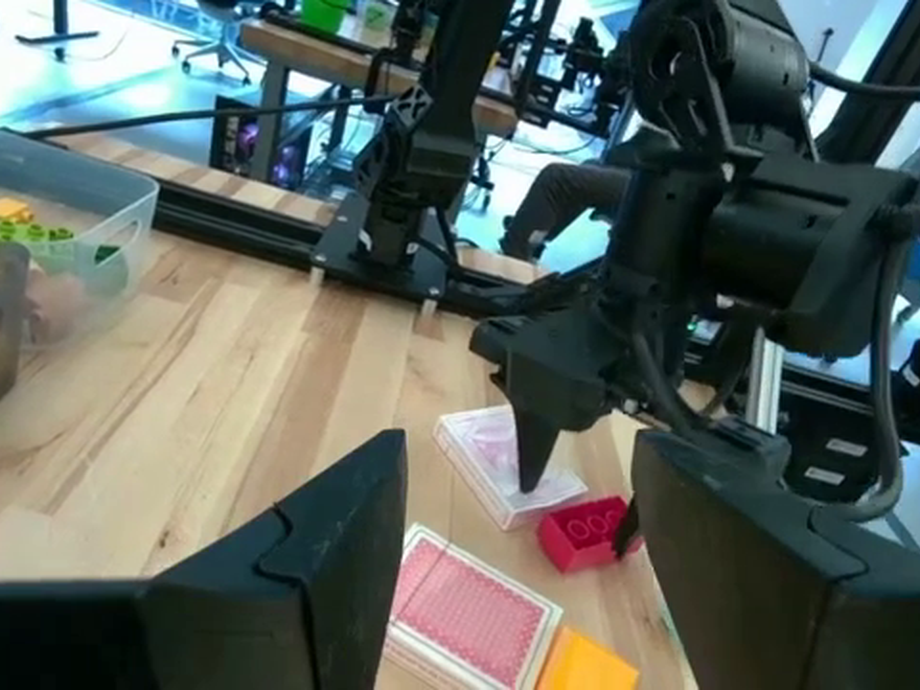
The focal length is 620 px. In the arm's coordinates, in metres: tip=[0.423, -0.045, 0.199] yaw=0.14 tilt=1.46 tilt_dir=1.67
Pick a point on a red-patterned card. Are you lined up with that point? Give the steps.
Red-patterned card: at (472, 625)
Going straight down, the gripper lands: below the picture
Offset right in the picture ≈ 0.044 m
Offset up in the picture ≈ 0.117 m
Picture right, in the arm's axes = (cos(yaw), sin(yaw)) = (cos(0.14), sin(0.14)) = (0.990, 0.140)
Picture up, in the arm's axes = (-sin(yaw), cos(yaw)) = (-0.140, 0.990)
Move = offset right × picture right + offset up × picture up = 0.044 × (0.990, 0.140) + 0.117 × (-0.140, 0.990) = (0.027, 0.122) m
New position = tip + move = (0.423, -0.045) + (0.027, 0.122) = (0.450, 0.077) m
Distance to move = √(0.027² + 0.122²) = 0.125 m
Lined up (within 0.02 m)? 0.125 ≥ 0.02, so no
